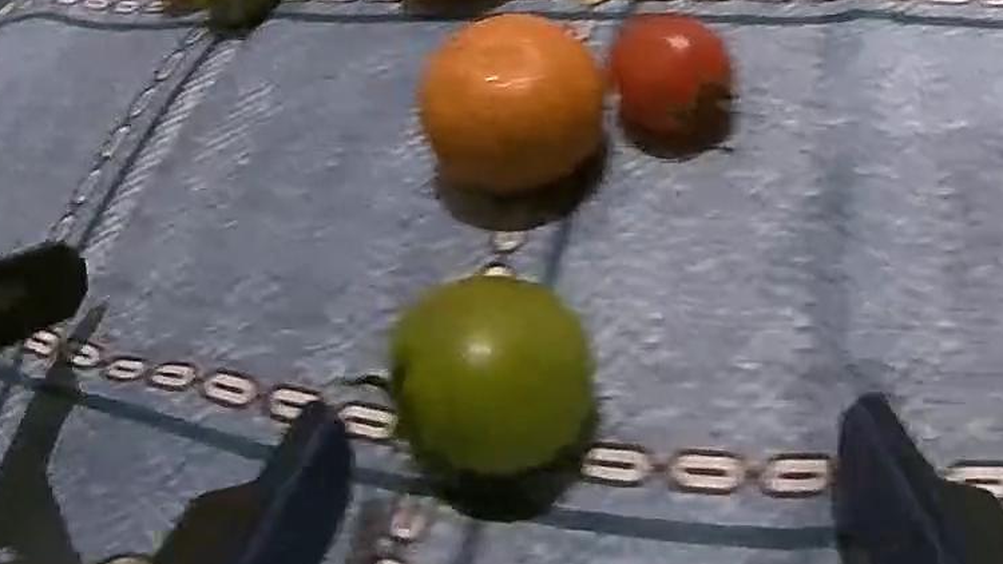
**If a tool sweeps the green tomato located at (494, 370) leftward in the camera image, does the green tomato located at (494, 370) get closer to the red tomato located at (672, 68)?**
no

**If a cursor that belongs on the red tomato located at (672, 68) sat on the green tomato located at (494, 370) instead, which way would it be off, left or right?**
left

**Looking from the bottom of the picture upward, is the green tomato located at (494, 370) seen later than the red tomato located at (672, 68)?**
no

